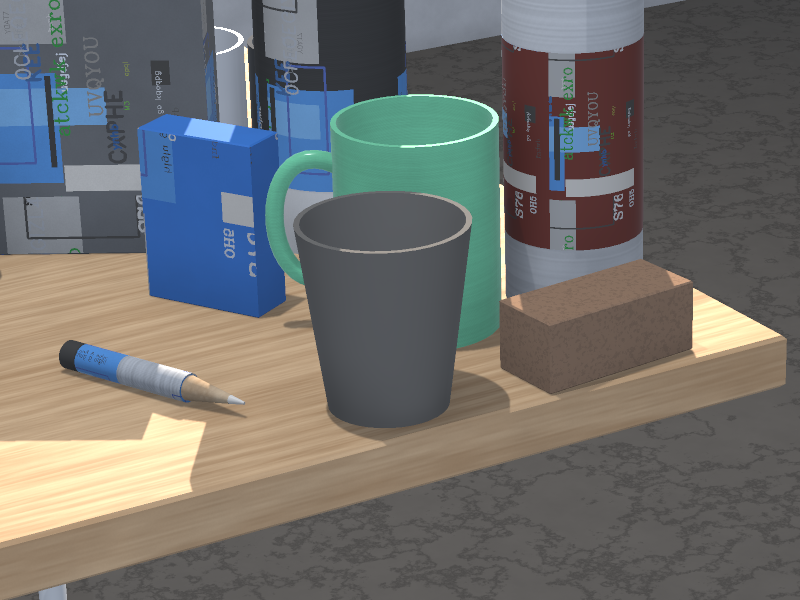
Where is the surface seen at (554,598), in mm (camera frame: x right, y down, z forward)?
(170, 329, 2876)

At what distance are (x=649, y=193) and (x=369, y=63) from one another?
8.631 ft

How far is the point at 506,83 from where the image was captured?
4.573 ft

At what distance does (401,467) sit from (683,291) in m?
0.184

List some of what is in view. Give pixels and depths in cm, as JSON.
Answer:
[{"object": "cup", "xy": [385, 301], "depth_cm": 125.8}]

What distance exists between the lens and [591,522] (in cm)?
304.3

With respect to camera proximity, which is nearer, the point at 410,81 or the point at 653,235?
the point at 653,235

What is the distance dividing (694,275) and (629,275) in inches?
94.56

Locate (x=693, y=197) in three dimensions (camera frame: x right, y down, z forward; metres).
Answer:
(0.456, -0.159, 4.054)

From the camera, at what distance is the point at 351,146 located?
135.3cm

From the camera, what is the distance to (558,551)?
2978mm

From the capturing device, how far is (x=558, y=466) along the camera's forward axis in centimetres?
318.4

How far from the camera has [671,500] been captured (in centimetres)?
308.9

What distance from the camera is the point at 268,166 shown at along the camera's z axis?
141.3 cm

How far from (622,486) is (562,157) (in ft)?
5.839

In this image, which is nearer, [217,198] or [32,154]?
[217,198]

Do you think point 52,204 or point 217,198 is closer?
point 217,198

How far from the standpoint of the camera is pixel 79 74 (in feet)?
4.886
